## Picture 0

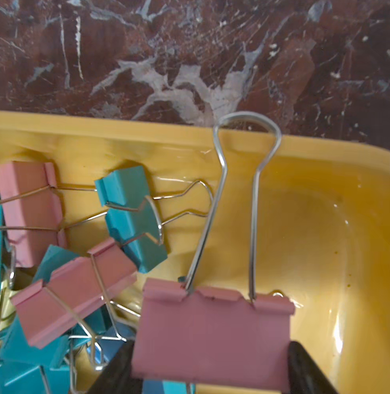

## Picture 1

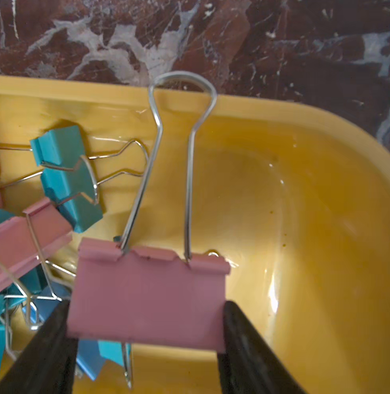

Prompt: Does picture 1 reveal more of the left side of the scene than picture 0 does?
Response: No

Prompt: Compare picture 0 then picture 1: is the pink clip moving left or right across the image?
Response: Left

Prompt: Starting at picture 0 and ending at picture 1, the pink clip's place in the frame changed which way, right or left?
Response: Left

